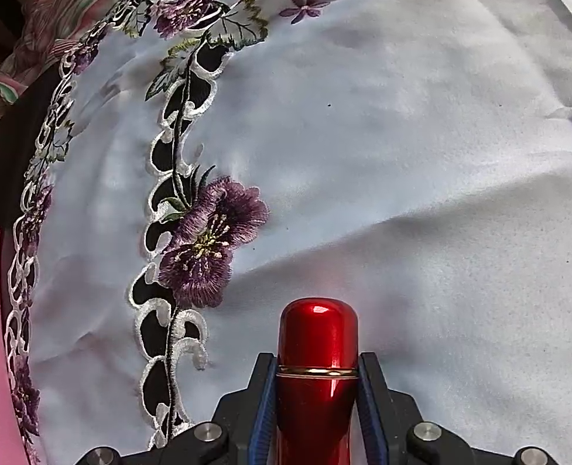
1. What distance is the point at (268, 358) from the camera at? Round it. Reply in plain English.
Depth: 11 cm.
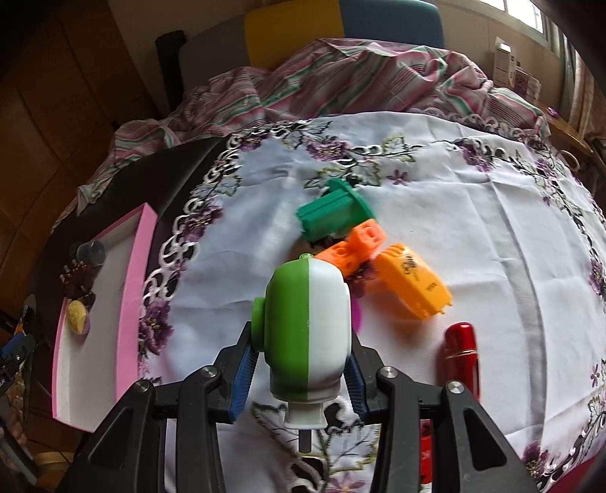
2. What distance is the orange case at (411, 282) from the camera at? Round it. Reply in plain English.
Depth: 15 cm.
